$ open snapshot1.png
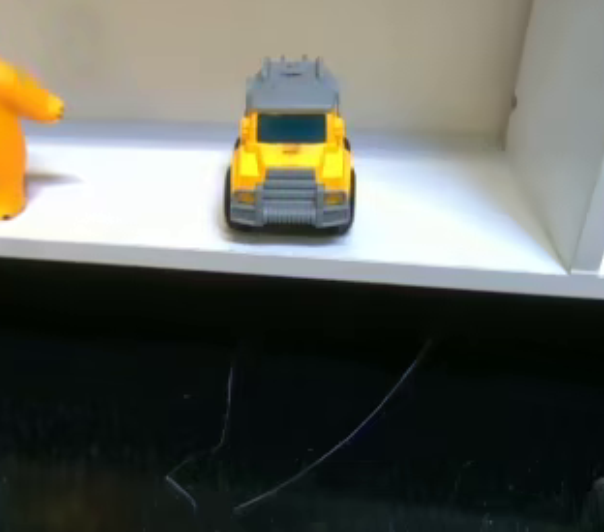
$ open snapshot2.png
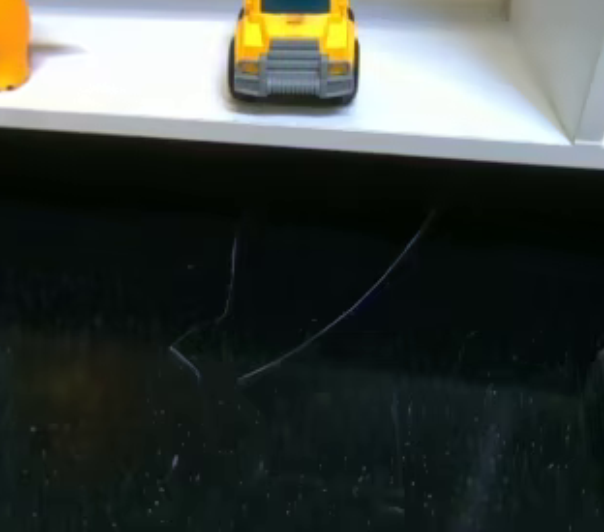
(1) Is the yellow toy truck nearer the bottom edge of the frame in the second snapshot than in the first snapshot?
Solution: No.
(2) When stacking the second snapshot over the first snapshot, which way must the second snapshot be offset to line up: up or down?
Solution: Down.
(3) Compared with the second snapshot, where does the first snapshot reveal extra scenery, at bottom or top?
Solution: Top.
